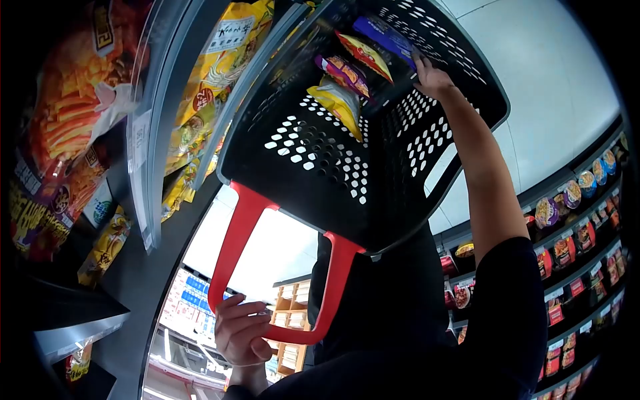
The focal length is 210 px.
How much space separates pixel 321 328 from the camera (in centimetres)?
32.9

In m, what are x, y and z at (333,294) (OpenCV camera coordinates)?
(0.020, 0.165, 0.366)

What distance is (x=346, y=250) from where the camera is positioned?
0.419 meters

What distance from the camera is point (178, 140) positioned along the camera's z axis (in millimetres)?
310

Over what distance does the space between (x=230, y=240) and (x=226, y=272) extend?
52 mm

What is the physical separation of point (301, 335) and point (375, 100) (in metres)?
0.779

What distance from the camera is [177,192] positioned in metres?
0.521

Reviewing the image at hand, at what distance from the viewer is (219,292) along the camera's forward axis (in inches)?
10.60

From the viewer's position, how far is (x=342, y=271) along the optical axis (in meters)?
0.400

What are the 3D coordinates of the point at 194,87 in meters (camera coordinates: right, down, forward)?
(-0.174, -0.163, 0.201)

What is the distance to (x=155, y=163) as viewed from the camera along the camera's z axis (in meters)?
0.216

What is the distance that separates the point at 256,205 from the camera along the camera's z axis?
1.163ft

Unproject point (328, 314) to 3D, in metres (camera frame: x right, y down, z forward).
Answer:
(0.012, 0.201, 0.350)

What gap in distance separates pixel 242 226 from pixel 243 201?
0.155ft

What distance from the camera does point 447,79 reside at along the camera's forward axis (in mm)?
334
